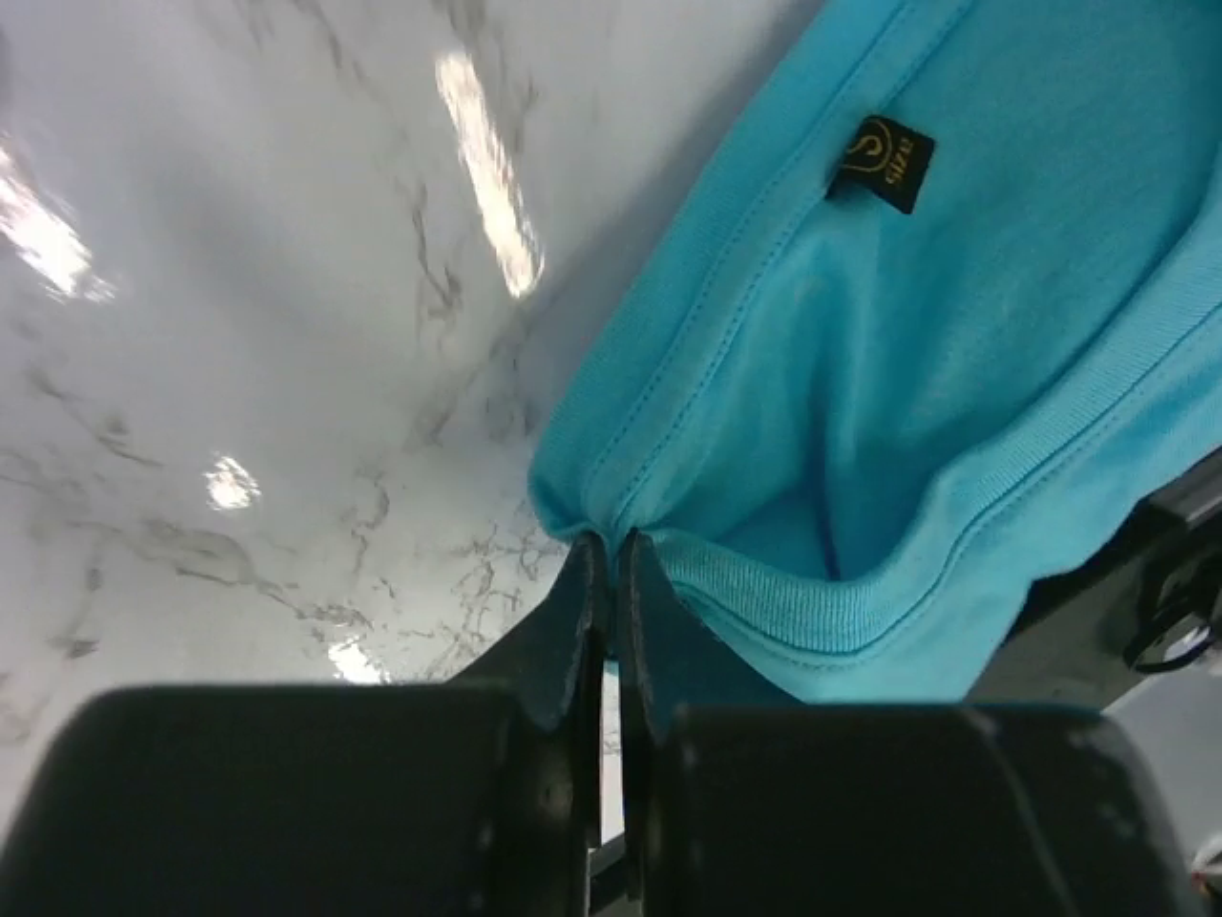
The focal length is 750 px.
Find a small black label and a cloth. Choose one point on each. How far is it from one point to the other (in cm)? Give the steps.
Small black label: pixel (888, 157), depth ≈ 14.4 cm
Cloth: pixel (871, 419), depth ≈ 16.2 cm
Gap across the image ≈ 5.0 cm
Depth gap = 16.2 − 14.4 = 1.8 cm
Straight-line distance = √(gap across the image² + depth gap²) = √(5.0² + 1.8²) = 5.3 cm
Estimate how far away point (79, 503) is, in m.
0.131
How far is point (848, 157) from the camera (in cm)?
14.3
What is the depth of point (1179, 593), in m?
0.354
